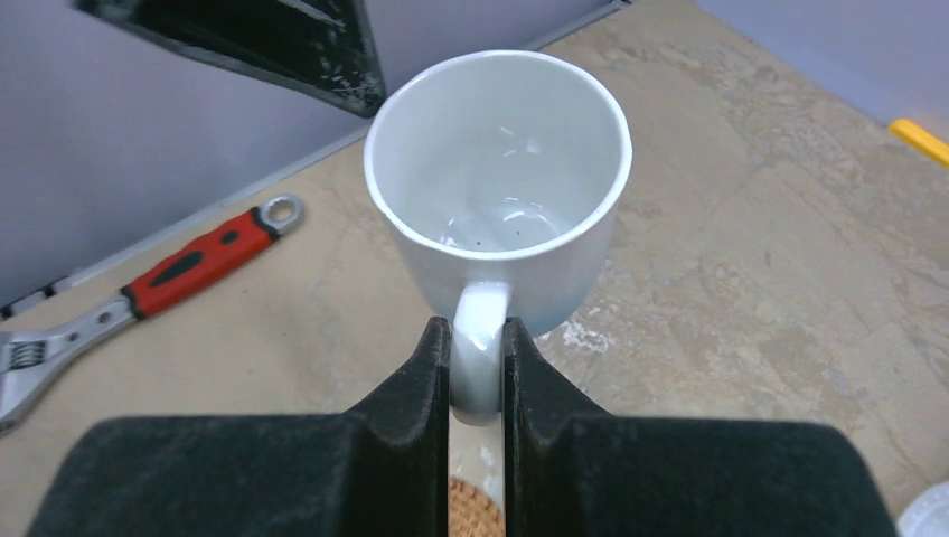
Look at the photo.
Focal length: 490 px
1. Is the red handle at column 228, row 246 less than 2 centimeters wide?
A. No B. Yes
A
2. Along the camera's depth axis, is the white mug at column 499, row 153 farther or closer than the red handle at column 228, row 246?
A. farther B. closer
B
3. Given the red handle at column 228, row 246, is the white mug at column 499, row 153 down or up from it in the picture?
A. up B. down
A
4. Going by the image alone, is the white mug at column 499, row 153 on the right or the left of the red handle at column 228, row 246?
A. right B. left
A
